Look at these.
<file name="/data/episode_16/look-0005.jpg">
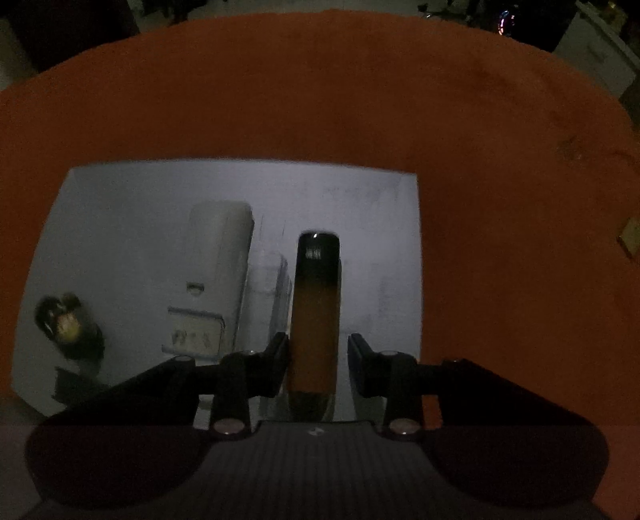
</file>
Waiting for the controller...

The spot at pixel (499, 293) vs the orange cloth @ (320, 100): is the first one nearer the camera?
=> yes
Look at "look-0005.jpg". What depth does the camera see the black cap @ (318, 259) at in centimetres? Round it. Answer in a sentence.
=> The camera sees the black cap @ (318, 259) at a depth of 14 cm.
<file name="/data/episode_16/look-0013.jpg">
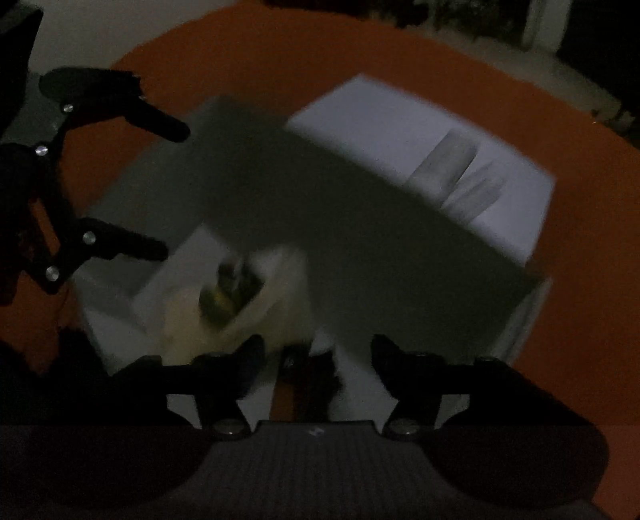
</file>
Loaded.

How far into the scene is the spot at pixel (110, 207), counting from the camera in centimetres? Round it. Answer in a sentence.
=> From the viewpoint of this photo, the spot at pixel (110, 207) is 24 cm away.
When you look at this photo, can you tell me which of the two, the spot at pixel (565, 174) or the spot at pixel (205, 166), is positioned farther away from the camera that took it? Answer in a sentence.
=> Between the spot at pixel (565, 174) and the spot at pixel (205, 166), the greater distance from the camera belongs to the spot at pixel (565, 174).
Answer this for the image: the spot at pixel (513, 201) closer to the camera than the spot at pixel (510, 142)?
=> yes
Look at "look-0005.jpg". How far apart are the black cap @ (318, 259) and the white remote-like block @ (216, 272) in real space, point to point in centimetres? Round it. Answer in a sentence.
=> A straight line from the black cap @ (318, 259) to the white remote-like block @ (216, 272) would be 7 cm long.
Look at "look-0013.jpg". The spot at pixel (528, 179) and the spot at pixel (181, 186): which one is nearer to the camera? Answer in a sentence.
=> Of the spot at pixel (528, 179) and the spot at pixel (181, 186), the lower depth value goes to the spot at pixel (181, 186).
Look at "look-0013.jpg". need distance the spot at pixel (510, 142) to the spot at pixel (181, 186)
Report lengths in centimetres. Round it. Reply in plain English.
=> Straight-line distance, the spot at pixel (510, 142) to the spot at pixel (181, 186): 54 cm.
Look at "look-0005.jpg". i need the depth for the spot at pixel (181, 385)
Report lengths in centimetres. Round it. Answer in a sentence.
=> Along the camera's viewing axis, the spot at pixel (181, 385) is 8 cm out.
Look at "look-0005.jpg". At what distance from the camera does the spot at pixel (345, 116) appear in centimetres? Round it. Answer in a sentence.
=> From where the picture was taken, the spot at pixel (345, 116) is about 26 cm away.
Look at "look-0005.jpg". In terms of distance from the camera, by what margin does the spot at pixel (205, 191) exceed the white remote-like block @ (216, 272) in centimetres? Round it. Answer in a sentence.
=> How much farther the spot at pixel (205, 191) is than the white remote-like block @ (216, 272) from the camera: 4 cm.
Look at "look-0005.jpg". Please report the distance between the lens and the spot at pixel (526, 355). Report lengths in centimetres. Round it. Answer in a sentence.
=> From the lens, the spot at pixel (526, 355) is about 20 cm away.
